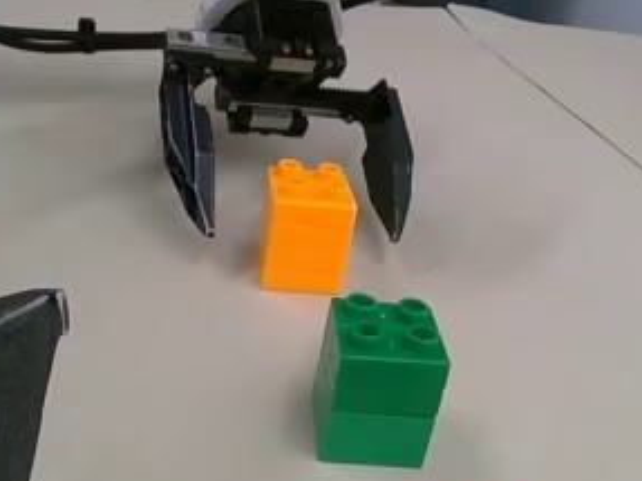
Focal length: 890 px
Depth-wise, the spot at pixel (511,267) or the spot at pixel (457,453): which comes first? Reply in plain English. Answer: Measured from the camera, the closer of the spot at pixel (511,267) and the spot at pixel (457,453) is the spot at pixel (457,453).
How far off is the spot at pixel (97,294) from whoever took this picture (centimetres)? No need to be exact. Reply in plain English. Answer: Relative to the camera, the spot at pixel (97,294) sits at a depth of 31 cm.
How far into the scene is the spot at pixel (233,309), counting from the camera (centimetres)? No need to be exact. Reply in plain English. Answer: From the viewpoint of this photo, the spot at pixel (233,309) is 31 cm away.
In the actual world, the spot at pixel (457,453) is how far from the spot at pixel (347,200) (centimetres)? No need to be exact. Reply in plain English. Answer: Measured in 3D, the distance from the spot at pixel (457,453) to the spot at pixel (347,200) is 10 cm.
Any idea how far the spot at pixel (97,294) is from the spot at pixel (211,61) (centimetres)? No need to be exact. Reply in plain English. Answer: The distance of the spot at pixel (97,294) from the spot at pixel (211,61) is about 11 cm.
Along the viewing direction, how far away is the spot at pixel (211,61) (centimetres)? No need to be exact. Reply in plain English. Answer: The picture puts the spot at pixel (211,61) at a depth of 35 cm.
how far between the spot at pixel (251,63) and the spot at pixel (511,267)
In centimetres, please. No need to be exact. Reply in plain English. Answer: The spot at pixel (511,267) lies at a distance from the spot at pixel (251,63) of about 14 cm.
